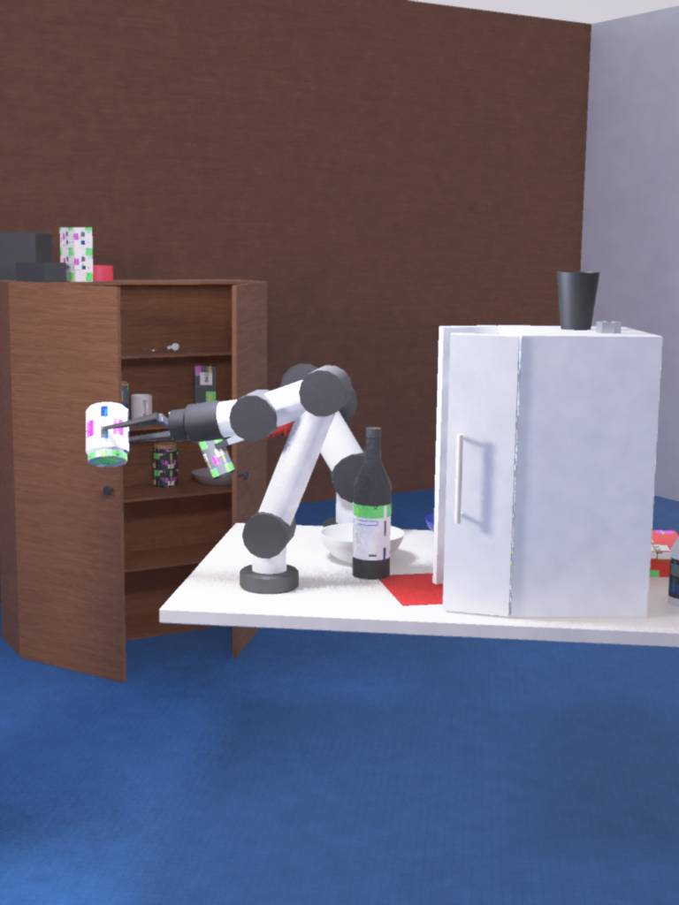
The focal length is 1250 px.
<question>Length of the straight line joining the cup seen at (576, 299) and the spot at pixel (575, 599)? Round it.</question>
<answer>Best guess: 55 centimeters.</answer>
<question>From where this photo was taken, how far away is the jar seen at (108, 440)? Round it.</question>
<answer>Around 241 centimeters.</answer>
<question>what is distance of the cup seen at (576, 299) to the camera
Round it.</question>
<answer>Roughly 232 centimeters from the viewpoint.</answer>
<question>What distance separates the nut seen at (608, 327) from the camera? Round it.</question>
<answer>Somewhere near 226 centimeters.</answer>
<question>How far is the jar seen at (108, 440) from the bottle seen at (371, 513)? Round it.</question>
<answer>Straight line: 53 centimeters.</answer>
